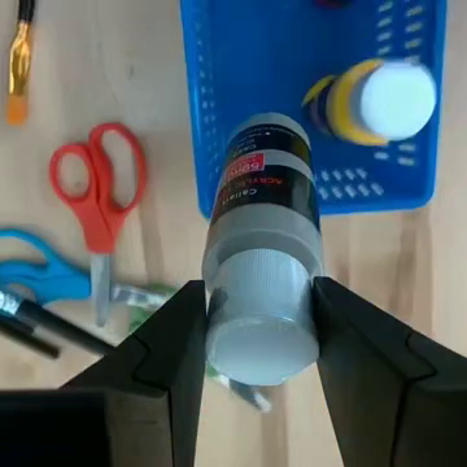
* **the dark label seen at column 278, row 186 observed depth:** 0.12 meters
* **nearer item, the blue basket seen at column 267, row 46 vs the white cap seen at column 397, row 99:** the white cap
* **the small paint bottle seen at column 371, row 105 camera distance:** 0.15 meters
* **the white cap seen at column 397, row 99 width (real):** 0.03 meters
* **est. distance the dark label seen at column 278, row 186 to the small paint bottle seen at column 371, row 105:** 0.06 meters
